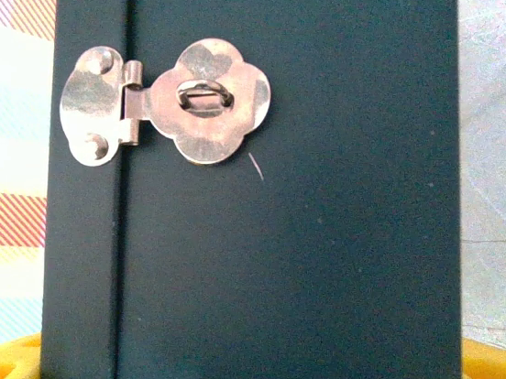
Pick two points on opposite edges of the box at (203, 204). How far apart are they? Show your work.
Real size ~ 7.7 cm
Edge pixels: (48, 204), (459, 204)
Size in pixels = 459 - 48 = 411 px
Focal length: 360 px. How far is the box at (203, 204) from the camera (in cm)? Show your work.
Depth = focal length * real size / size in pixels = 360 * 7.7 / 411 = 6.7 cm
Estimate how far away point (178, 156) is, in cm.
7.2
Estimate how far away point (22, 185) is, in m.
0.59
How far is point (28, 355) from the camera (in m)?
0.07
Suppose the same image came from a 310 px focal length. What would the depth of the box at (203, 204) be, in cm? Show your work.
Depth = focal length * real size / size in pixels = 310 * 7.7 / 411 = 5.8 cm
